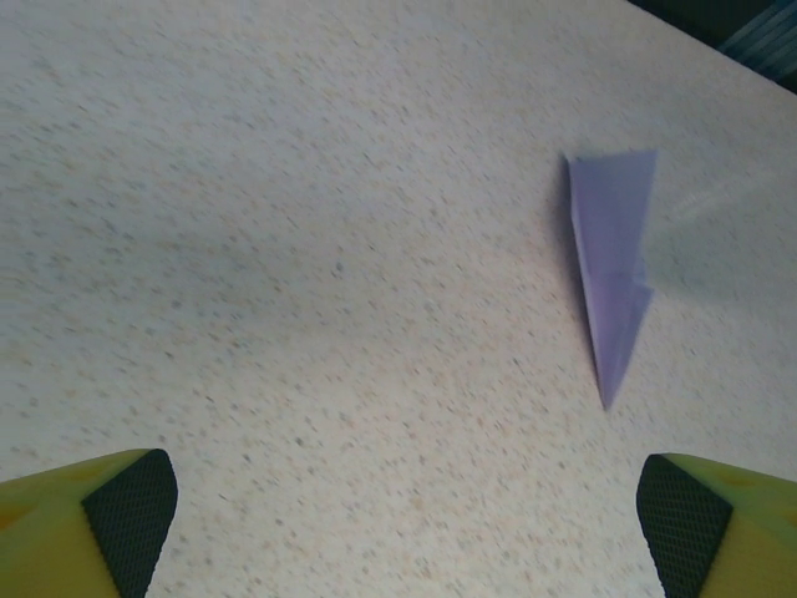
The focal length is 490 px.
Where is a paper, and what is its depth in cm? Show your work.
Location: (610, 187)
Edge pixels: (612, 156), (612, 400)
Size in the image = 400 − 156 = 244 px
Real size ≈ 18.7 cm
Distance = focal length × real size ÷ size in the image = 490 × 18.7 ÷ 244 = 37.6 cm
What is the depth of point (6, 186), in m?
0.238
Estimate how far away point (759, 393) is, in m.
0.434
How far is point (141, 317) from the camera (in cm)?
24.5
